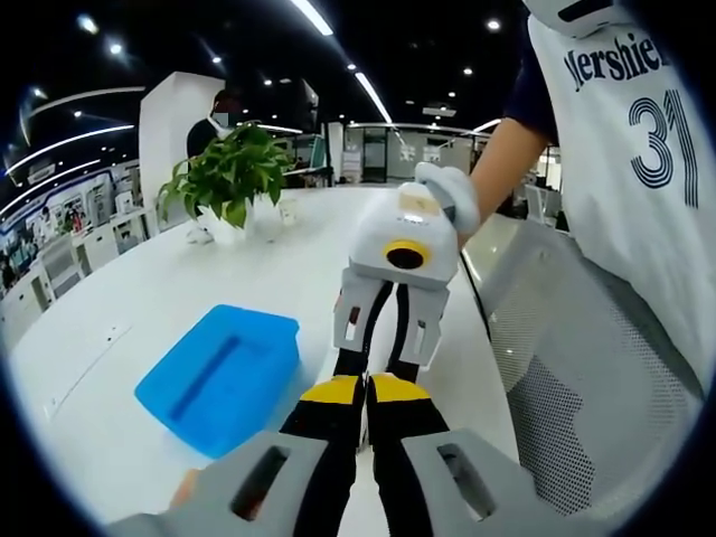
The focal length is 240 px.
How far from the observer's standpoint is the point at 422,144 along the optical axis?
5.033 metres

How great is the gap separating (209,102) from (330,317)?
12.361 ft

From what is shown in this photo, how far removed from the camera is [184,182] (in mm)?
463

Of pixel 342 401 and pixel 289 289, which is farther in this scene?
pixel 289 289

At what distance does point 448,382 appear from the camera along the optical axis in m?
0.225

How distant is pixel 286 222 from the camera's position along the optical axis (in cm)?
75.6

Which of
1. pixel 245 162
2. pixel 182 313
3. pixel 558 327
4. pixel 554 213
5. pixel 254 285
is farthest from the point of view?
pixel 554 213

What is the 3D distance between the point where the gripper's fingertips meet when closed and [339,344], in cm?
5.5

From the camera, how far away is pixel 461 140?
4.811m

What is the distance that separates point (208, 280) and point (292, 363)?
0.323 meters

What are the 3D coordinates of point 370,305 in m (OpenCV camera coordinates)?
(0.008, 0.028, 0.180)

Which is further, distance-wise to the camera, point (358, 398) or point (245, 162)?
point (245, 162)

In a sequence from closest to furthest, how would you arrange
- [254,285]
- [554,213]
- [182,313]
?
[182,313], [254,285], [554,213]

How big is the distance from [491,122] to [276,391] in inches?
254.35

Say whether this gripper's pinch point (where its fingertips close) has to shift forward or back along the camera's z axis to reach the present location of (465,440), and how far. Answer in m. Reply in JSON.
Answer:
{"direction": "back", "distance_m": 0.066}

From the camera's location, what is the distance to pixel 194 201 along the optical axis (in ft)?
1.712

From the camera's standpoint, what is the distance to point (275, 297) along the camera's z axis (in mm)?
381

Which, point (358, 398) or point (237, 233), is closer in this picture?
point (358, 398)

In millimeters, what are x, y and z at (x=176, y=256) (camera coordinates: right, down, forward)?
(-555, -39, 550)

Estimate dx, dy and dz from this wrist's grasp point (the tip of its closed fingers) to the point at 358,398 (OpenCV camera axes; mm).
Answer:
(-4, -2, -23)

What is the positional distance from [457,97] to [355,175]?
314.1 cm

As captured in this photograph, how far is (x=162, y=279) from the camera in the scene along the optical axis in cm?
42.6

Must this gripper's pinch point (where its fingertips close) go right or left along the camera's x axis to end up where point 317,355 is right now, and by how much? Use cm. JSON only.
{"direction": "left", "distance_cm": 5.6}

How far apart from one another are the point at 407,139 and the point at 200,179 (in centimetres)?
568.6

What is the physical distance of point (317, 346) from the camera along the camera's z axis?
0.922ft

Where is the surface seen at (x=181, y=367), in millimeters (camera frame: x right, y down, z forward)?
(-198, 108, 188)

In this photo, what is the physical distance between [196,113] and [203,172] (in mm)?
3111
